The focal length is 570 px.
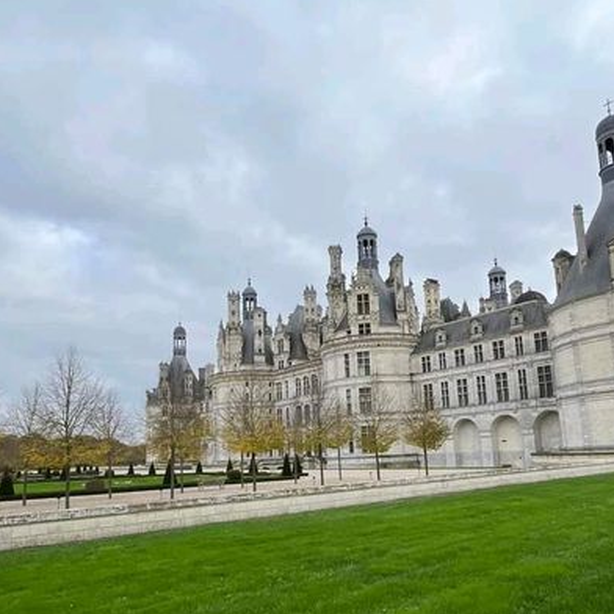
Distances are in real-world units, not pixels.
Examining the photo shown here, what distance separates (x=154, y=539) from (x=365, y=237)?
54168 millimetres

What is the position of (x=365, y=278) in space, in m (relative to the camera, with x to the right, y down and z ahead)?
(6.00, -2.69, 58.17)

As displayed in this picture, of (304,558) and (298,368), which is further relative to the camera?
(298,368)

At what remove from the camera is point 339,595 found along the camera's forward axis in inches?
265

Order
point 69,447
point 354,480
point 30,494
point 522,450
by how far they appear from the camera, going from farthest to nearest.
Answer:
point 522,450, point 354,480, point 30,494, point 69,447

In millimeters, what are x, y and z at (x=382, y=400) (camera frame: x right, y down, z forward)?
(7196, 8946, 52745)

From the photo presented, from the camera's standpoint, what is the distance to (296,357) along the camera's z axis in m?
70.4

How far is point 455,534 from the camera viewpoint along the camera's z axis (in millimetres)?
10703

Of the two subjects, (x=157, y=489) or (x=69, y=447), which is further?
(x=157, y=489)

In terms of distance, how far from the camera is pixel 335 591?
6.99 m

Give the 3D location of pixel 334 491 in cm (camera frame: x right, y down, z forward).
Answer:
(107, 720, 2137)

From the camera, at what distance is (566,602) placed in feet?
19.3

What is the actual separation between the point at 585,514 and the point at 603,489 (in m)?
6.46

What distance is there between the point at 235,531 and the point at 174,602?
719 centimetres

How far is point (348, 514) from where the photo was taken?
53.8 ft

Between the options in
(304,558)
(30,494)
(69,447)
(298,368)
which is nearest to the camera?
(304,558)

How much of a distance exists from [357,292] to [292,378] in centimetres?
1602

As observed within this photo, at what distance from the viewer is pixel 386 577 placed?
7641mm

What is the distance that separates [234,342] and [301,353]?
349 inches

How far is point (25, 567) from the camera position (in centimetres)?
1024

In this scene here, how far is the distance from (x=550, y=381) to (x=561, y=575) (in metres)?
42.0

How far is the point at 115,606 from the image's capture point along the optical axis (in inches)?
274
